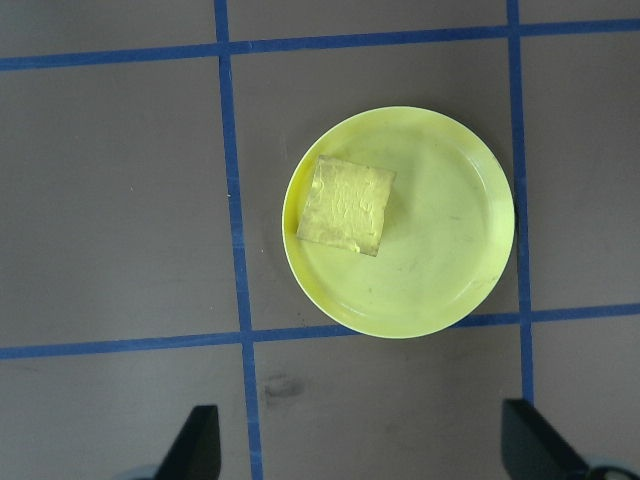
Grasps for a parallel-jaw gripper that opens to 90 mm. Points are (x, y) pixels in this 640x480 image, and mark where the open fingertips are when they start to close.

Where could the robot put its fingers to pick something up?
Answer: [[313, 250], [377, 159]]

